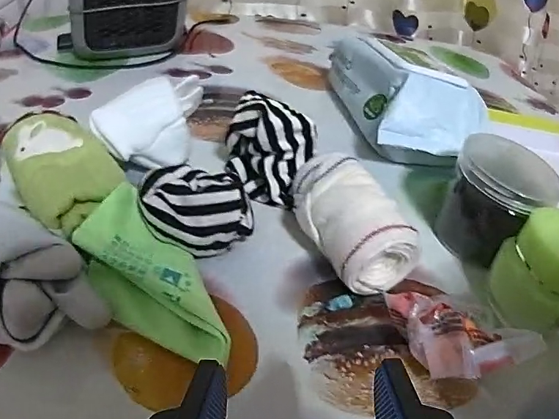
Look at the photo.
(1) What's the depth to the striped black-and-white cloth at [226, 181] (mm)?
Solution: 233
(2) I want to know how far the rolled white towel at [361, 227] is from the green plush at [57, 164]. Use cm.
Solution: 16.0
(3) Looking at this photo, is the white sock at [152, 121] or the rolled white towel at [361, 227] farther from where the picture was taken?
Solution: white sock
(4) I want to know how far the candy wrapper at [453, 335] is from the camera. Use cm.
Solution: 17.9
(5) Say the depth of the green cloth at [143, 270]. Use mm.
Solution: 189
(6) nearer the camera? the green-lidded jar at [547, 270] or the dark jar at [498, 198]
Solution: green-lidded jar
